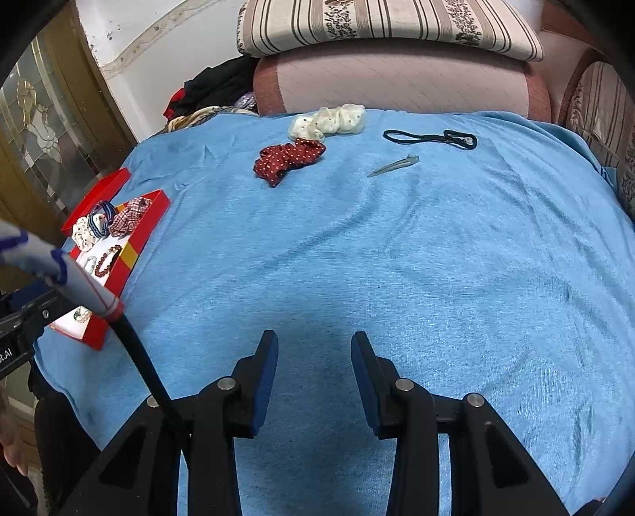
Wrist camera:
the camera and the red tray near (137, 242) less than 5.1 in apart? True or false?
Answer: false
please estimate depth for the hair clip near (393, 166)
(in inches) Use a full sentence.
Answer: In camera coordinates, the hair clip near (393, 166) has a depth of 10.6 in.
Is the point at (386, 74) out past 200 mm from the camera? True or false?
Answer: true
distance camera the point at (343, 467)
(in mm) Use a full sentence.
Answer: From where the picture was taken, the point at (343, 467) is about 113 mm away.
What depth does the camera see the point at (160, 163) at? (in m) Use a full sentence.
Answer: The camera is separated from the point at (160, 163) by 0.489 m.
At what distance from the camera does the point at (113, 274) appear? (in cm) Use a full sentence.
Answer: The point at (113, 274) sits 23.1 cm from the camera.
